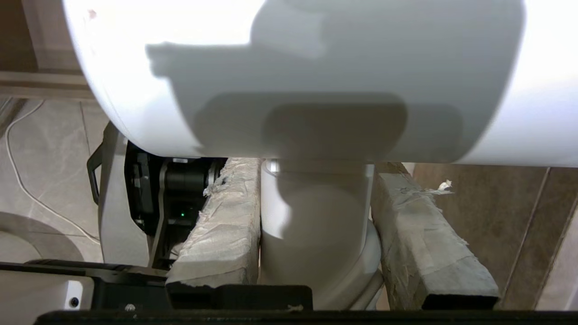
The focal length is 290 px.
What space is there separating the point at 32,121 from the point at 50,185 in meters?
0.25

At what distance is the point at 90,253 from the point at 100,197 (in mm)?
509

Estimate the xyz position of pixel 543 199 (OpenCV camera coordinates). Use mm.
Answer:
(420, 59, 473)

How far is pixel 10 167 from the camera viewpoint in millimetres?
1063

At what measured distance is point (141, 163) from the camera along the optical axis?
826mm

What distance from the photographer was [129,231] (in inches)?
34.87

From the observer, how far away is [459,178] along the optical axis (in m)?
0.70

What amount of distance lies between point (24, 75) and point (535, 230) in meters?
1.07

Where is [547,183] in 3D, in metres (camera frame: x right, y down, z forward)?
(0.420, 0.032, 0.466)

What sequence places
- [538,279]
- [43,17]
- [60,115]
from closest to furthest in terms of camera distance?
[538,279]
[43,17]
[60,115]

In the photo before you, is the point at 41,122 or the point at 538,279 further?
the point at 41,122

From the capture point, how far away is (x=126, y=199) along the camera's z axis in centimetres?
84.7

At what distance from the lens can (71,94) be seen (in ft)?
1.79

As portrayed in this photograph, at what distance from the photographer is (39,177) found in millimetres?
1073

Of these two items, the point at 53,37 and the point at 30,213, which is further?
the point at 30,213

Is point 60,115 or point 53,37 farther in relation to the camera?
point 60,115

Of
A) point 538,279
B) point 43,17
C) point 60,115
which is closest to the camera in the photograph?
point 538,279

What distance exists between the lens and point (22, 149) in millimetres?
1036

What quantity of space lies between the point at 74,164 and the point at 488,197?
1.29 m

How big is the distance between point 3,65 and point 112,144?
0.866ft

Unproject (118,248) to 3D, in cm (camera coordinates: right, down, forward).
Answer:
(-54.5, 26.8, 90.8)

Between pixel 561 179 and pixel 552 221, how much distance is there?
0.07 meters

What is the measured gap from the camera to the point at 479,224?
619 mm
